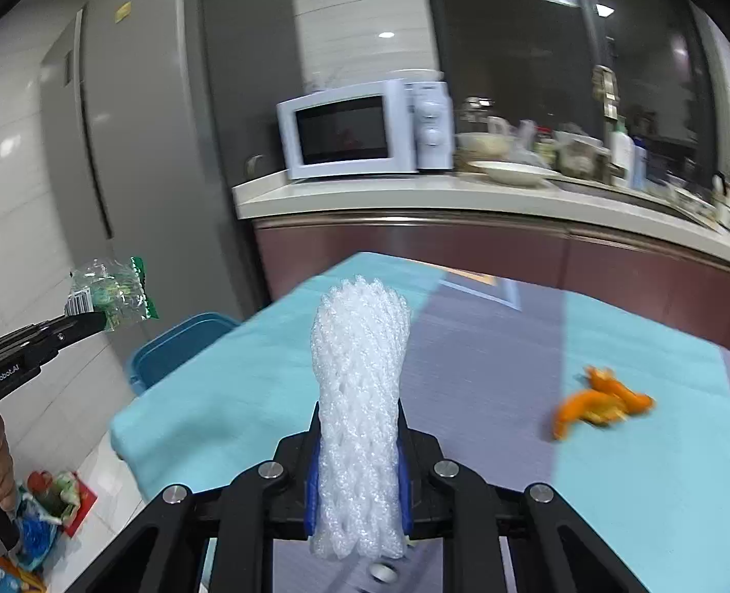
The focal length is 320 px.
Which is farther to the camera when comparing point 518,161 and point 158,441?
point 518,161

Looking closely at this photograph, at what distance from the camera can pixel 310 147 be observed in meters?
0.823

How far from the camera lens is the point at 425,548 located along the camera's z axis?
13.8 cm

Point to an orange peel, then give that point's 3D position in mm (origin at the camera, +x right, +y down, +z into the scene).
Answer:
(600, 405), at (187, 78, 186)

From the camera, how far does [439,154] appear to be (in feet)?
2.468

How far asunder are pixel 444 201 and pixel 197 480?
605mm

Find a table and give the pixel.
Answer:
[610, 492]

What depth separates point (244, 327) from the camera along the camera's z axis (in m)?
0.366

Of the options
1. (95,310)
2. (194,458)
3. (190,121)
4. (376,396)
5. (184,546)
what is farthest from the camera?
(190,121)

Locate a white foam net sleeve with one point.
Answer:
(361, 389)

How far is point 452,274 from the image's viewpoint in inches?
17.07

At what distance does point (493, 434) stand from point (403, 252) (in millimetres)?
514

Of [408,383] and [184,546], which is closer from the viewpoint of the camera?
[184,546]

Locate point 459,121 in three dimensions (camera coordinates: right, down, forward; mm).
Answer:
(330, -622, 952)

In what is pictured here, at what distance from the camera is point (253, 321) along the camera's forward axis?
37.7 centimetres

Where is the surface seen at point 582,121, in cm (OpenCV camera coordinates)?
(87.9, -74.5, 91.6)

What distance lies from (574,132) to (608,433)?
118.0 centimetres

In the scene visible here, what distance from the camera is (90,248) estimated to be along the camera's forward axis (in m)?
0.861

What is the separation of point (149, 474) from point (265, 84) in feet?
3.376

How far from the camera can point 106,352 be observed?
1164mm
